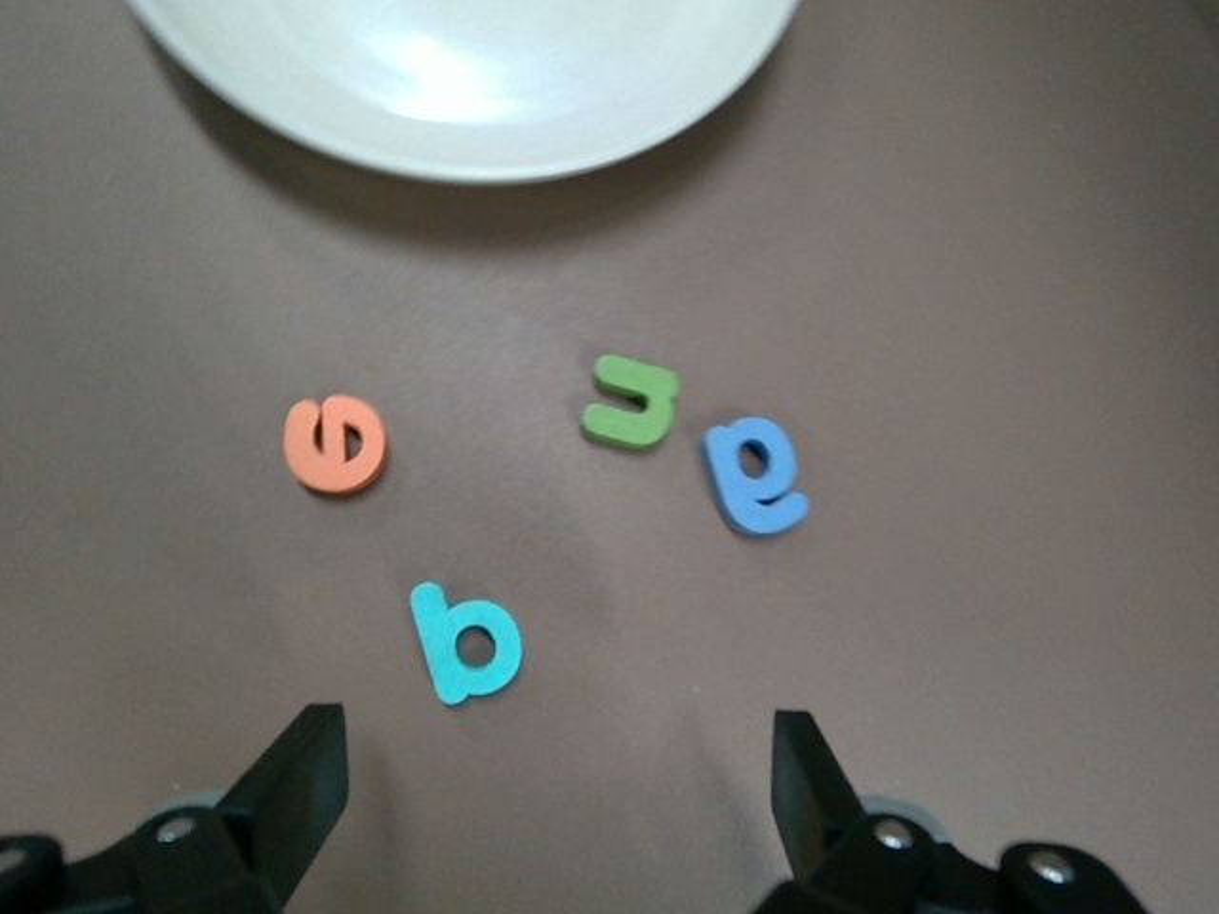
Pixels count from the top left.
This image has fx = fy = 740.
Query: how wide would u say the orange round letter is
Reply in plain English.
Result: The real-world width of the orange round letter is close to 2.7 cm.
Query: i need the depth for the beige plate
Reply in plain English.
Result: The distance between the lens and the beige plate is 21.7 cm.
